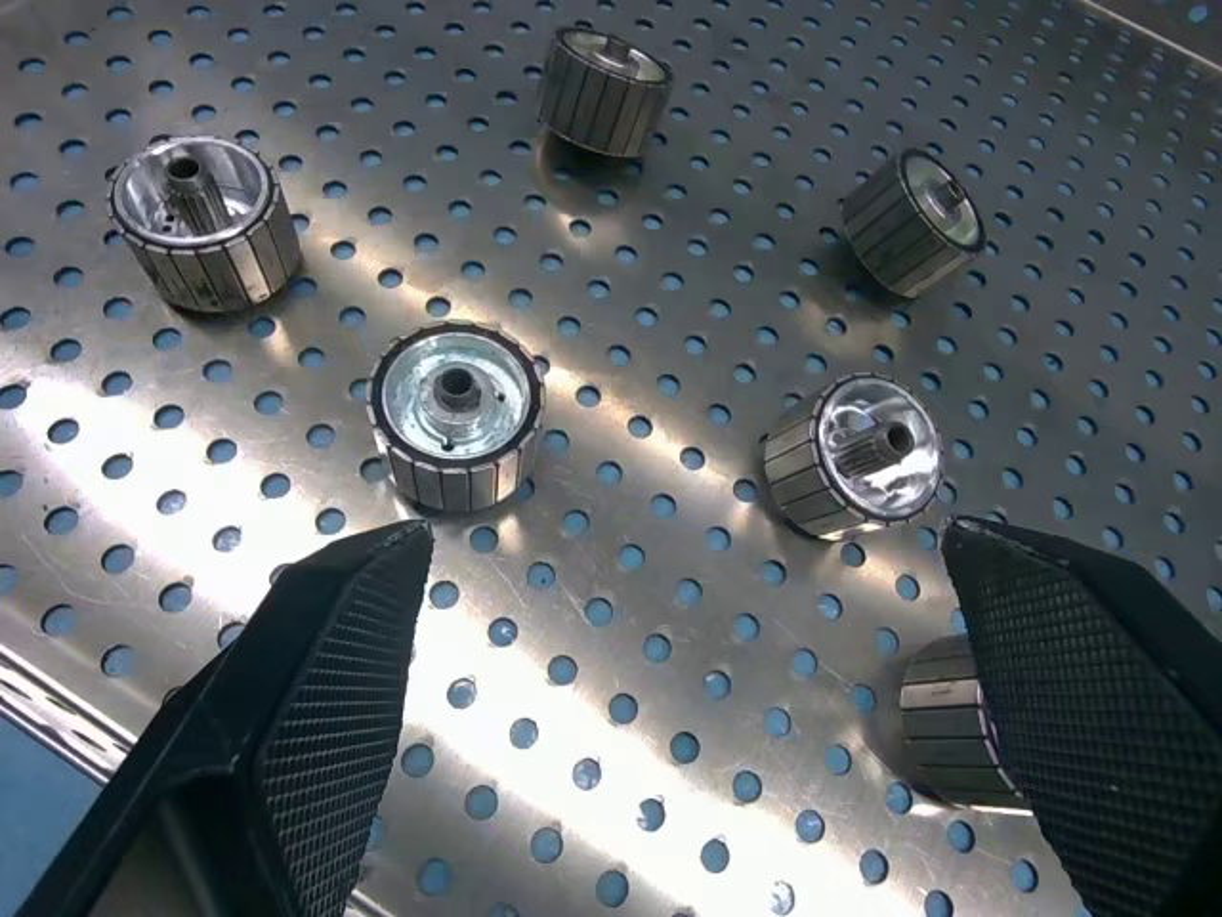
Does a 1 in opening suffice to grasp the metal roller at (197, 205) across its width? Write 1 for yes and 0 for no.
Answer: 0
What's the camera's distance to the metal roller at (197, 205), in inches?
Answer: 6.9 in.
